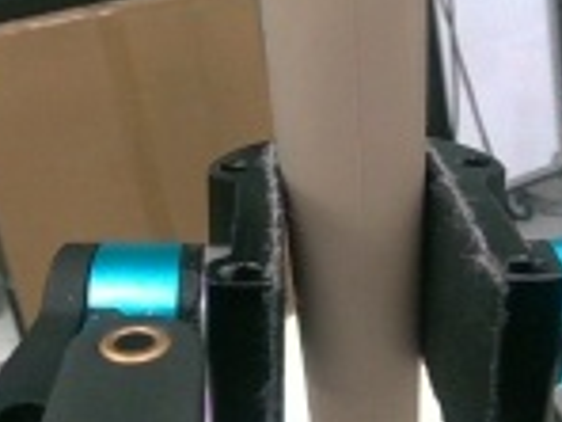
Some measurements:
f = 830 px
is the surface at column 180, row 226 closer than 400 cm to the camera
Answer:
yes
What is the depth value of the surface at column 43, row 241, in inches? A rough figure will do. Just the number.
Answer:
79
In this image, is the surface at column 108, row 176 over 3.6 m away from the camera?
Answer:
no
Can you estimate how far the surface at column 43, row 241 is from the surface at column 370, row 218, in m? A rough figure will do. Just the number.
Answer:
2.01
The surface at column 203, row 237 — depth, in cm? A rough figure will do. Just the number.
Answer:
209
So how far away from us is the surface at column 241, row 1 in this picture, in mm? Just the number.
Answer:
2022
